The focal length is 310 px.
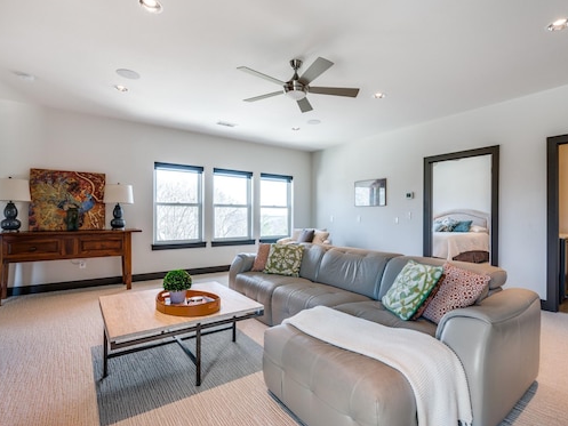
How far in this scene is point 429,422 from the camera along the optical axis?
139 centimetres

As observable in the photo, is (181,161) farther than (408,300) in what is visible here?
Yes

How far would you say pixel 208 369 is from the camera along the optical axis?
2.41m

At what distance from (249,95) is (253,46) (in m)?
1.19

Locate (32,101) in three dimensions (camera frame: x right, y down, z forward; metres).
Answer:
(-3.41, -1.53, 4.46)

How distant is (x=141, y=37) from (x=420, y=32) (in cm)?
234

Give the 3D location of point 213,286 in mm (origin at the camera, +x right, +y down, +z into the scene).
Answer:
(-688, 724, 3123)

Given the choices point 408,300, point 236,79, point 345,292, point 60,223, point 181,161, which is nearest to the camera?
point 408,300

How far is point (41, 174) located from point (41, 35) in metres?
2.54

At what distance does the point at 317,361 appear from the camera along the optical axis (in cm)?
159

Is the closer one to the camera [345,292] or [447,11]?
[447,11]

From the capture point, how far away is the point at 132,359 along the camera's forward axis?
263cm

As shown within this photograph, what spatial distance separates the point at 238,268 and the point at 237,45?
8.07 feet

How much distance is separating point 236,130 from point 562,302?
220 inches

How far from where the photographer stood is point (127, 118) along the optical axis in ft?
16.7

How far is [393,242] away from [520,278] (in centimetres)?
198

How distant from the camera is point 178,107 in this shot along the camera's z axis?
14.8 ft

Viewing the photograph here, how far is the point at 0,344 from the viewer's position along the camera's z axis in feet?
9.61

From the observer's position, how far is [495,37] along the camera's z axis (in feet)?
8.26

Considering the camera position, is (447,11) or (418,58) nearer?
(447,11)

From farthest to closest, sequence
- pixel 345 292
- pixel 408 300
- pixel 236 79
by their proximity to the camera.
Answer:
pixel 236 79, pixel 345 292, pixel 408 300

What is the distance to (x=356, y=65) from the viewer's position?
310 cm

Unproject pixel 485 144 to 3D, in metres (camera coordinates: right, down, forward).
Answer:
(2.84, -0.96, 4.22)
